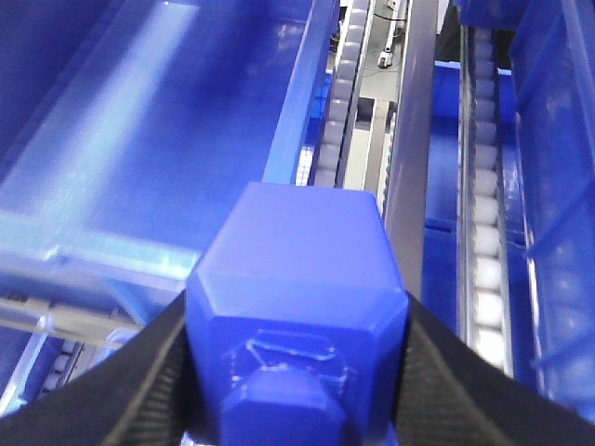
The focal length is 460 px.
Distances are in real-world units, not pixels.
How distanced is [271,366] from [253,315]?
10mm

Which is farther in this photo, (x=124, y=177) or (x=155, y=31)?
(x=155, y=31)

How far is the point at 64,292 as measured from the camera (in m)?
0.36

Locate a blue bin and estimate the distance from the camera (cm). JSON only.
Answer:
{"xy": [166, 121], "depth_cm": 52.5}

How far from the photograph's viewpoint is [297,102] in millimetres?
322

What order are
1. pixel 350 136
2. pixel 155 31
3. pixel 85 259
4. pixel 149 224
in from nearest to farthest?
pixel 85 259
pixel 149 224
pixel 350 136
pixel 155 31

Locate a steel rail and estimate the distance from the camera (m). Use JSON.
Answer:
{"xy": [410, 138], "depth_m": 0.476}

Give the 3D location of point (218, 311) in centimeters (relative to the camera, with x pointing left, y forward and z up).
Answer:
(1.4, 8.0, -1.8)

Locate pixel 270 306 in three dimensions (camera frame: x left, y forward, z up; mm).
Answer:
(5, 82, -18)

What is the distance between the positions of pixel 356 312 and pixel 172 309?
0.04 m

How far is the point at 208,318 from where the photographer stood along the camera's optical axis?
81 millimetres

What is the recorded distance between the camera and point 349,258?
0.10 m

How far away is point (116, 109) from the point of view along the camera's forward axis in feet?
1.75

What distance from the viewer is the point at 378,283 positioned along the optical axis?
8.9cm

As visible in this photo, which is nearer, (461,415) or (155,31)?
(461,415)

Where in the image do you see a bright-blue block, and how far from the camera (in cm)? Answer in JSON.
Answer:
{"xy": [297, 279], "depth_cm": 8.8}

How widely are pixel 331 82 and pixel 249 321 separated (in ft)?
1.74

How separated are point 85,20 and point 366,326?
25.58 inches

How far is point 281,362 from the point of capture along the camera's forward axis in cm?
8.2

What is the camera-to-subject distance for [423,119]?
49.3 cm
